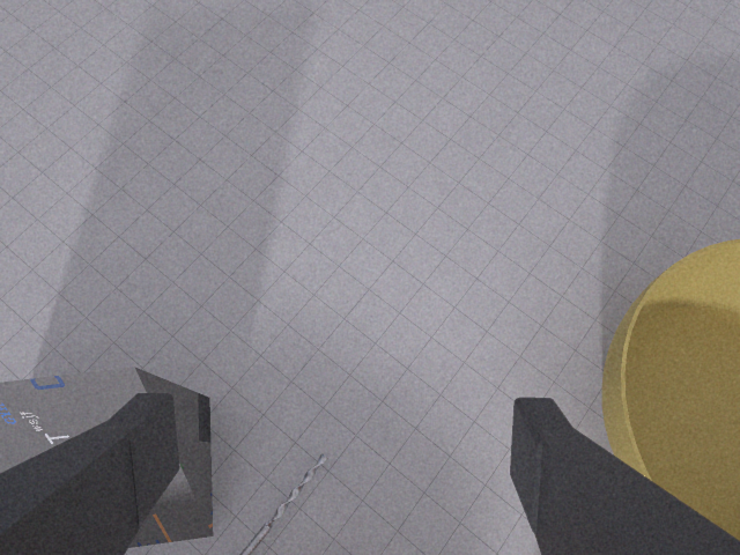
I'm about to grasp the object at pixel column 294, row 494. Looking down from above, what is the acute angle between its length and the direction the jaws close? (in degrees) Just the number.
51
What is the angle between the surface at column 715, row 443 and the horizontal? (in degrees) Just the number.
0
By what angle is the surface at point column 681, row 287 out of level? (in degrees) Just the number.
67
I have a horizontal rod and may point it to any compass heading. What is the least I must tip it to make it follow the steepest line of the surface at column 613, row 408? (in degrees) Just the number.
81
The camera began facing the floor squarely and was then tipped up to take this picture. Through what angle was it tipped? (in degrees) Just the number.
19
